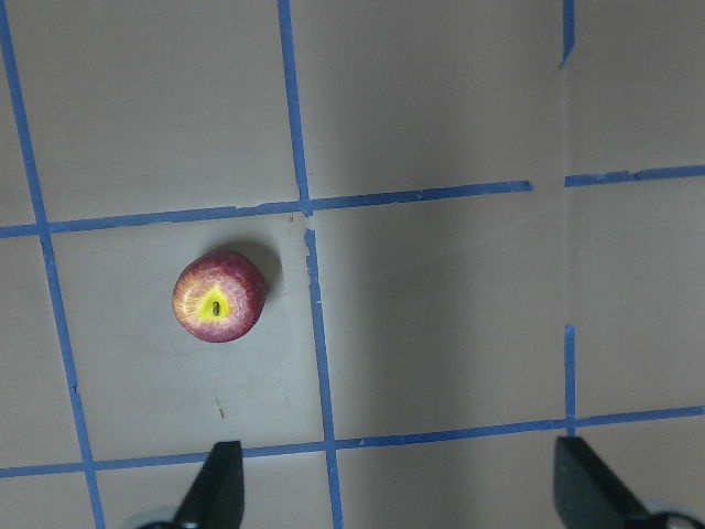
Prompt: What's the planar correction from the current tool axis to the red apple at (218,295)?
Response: Left 12.5 cm, then up 0.5 cm

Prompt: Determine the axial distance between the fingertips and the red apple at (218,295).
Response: 25.3 cm

